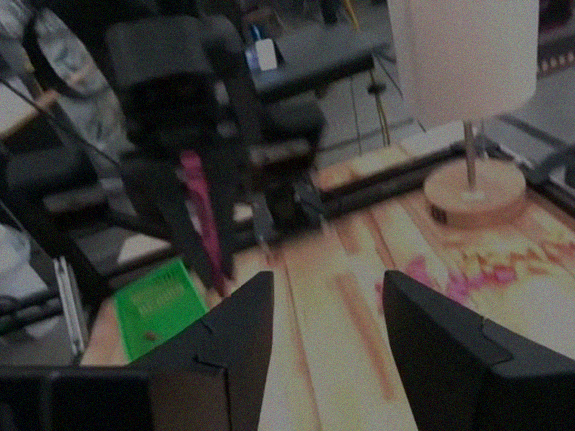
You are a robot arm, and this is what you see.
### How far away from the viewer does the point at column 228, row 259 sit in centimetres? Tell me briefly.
Around 22.5 centimeters.

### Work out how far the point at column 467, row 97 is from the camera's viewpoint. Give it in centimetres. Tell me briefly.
Looks like 43.9 centimeters.

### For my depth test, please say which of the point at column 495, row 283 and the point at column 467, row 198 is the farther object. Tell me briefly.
The farther one is the point at column 467, row 198.

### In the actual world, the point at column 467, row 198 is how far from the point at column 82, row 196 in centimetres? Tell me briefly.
My estimate is 50.2 centimeters.

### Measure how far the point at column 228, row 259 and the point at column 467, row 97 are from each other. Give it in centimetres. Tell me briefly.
It comes to 36.0 centimeters.

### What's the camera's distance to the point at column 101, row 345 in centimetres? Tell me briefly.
Its depth is about 59.8 centimeters.

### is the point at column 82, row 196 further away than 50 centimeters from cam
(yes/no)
no

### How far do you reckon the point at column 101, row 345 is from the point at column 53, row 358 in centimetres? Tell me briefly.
It's about 158.0 centimeters.

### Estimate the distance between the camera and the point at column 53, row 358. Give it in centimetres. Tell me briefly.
Somewhere near 185.3 centimeters.

